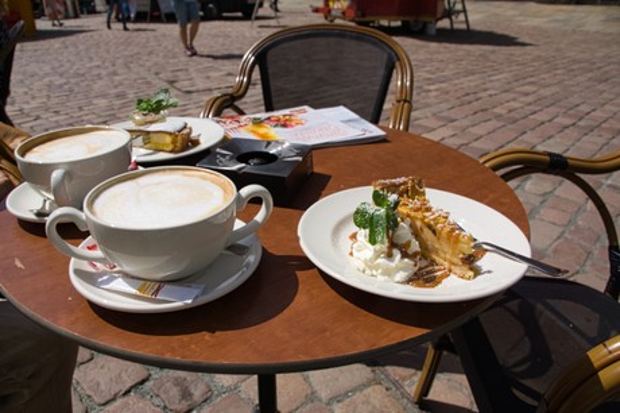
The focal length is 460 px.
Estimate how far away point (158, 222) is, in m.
0.40
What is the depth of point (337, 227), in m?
0.49
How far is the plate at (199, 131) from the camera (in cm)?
75.8
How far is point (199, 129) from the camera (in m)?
0.75
